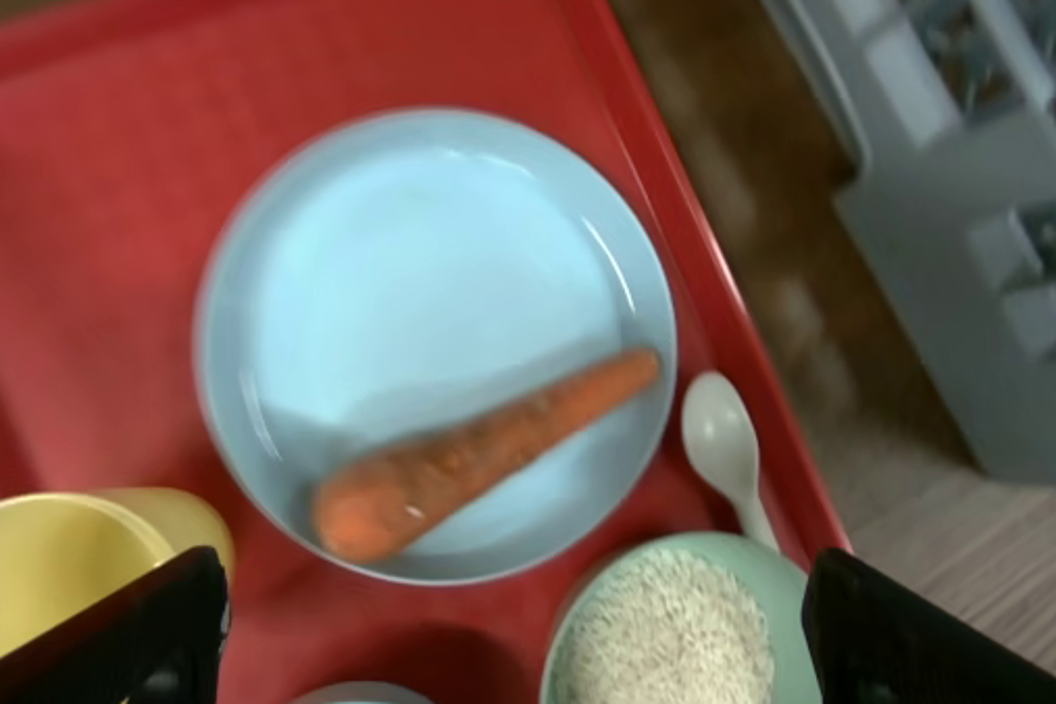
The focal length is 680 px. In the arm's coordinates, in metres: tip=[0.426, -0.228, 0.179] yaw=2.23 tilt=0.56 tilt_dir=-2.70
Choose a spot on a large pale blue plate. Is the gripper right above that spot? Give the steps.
Large pale blue plate: pixel (434, 265)
Where the gripper would land: (461, 471)
Gap right in the picture ≈ -0.012 m
Gap up in the picture ≈ 0.083 m
Picture right, in the arm's axes = (cos(yaw), sin(yaw)) = (cos(2.23), sin(2.23)) = (-0.612, 0.790)
Picture up, in the arm's axes = (-sin(yaw), cos(yaw)) = (-0.790, -0.612)
Move = gap right * picture right + gap up * picture up = -0.012 * (-0.612, 0.790) + 0.083 * (-0.790, -0.612) = (-0.058, -0.060) m
New position = tip + move = (0.426, -0.228) + (-0.058, -0.060) = (0.368, -0.288) m
Length of the move = sqrt((-0.058)^2 + (-0.060)^2) = 0.083 m
Lined up (within 0.02 m)? 0.083 >= 0.02, so no
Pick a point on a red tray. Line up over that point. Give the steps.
Red tray: pixel (69, 140)
Where the gripper would land: (461, 471)
Gap right in the picture ≈ -0.156 m
Gap up in the picture ≈ 0.127 m
Picture right, in the arm's axes = (cos(yaw), sin(yaw)) = (cos(2.23), sin(2.23)) = (-0.612, 0.790)
Picture up, in the arm's axes = (-sin(yaw), cos(yaw)) = (-0.790, -0.612)
Move = gap right * picture right + gap up * picture up = -0.156 * (-0.612, 0.790) + 0.127 * (-0.790, -0.612) = (-0.005, -0.201) m
New position = tip + move = (0.426, -0.228) + (-0.005, -0.201) = (0.421, -0.429) m
Length of the move = sqrt((-0.005)^2 + (-0.201)^2) = 0.201 m
Lined up already (within 0.02 m)? 0.201 >= 0.02, so no
